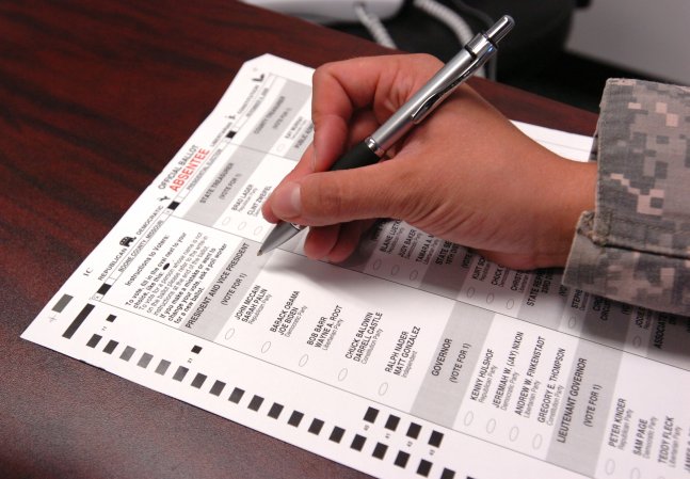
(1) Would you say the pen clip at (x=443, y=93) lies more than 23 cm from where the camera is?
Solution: yes
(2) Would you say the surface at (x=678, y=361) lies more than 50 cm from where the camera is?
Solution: no
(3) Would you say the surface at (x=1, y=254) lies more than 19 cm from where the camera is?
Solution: yes
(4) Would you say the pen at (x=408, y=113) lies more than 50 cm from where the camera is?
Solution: no
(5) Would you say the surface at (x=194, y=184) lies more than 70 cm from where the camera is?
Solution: no
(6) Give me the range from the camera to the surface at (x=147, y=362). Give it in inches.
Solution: 13.8 in
